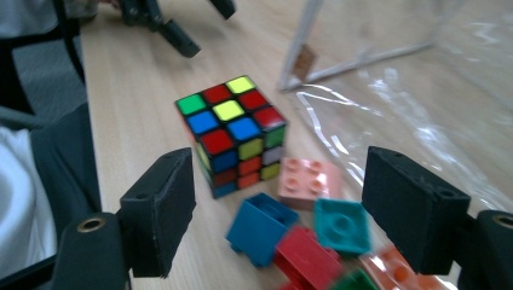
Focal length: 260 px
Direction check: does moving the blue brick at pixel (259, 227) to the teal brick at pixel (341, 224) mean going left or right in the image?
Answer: Right.
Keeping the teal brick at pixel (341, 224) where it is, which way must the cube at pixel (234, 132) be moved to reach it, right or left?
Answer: Right.
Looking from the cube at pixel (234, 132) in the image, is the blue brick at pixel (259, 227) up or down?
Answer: Down.
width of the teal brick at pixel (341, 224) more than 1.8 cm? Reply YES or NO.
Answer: YES.
